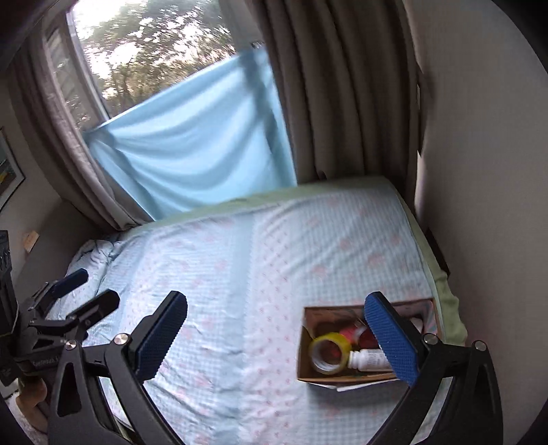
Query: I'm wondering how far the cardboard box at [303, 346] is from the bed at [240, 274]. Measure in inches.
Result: 13.2 inches
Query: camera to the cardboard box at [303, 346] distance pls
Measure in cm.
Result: 39.8 centimetres
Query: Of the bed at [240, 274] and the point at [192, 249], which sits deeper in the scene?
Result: The point at [192, 249]
